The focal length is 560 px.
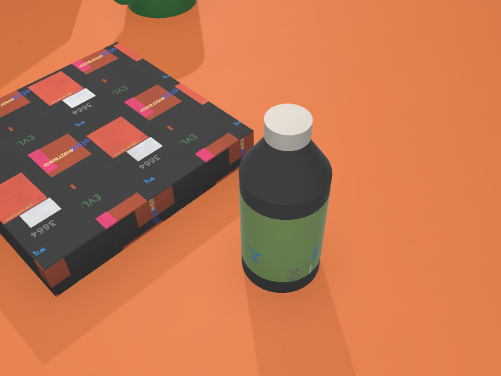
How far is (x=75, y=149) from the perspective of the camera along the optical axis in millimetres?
486

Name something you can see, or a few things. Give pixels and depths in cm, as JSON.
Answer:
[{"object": "bottle", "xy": [283, 202], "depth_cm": 35.2}]

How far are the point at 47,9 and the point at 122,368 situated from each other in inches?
20.51

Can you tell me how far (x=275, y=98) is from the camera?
1.941 ft

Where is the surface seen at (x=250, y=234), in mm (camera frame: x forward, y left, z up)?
(392, 0, -33)

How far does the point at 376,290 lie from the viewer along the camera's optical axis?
1.405 feet

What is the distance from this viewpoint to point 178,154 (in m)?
0.481

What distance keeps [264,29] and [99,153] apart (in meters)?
0.300

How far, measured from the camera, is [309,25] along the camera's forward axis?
0.690m

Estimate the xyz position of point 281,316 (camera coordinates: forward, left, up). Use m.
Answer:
(0.413, -0.023, -0.095)

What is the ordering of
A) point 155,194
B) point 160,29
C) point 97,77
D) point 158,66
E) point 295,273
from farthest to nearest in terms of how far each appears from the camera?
point 160,29 → point 158,66 → point 97,77 → point 155,194 → point 295,273

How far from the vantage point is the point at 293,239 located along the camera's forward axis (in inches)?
14.91

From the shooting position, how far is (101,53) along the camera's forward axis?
0.587 meters

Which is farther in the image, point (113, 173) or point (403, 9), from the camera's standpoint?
point (403, 9)

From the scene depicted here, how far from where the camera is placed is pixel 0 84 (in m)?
0.611

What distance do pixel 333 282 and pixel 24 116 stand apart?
0.320 meters

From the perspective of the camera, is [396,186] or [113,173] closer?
[113,173]

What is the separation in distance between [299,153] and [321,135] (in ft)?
0.690
